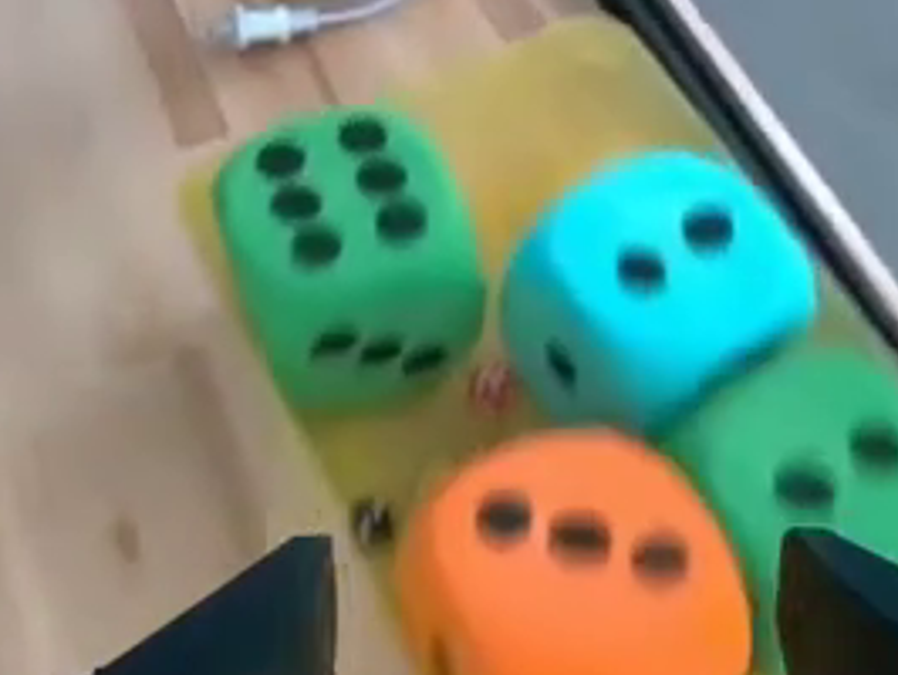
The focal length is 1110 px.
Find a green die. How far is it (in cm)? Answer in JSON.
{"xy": [335, 194], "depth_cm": 36.0}
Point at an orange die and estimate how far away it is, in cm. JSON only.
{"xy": [575, 615], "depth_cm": 28.7}
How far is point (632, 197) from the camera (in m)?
0.363
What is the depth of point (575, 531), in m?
0.304
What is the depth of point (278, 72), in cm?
49.4
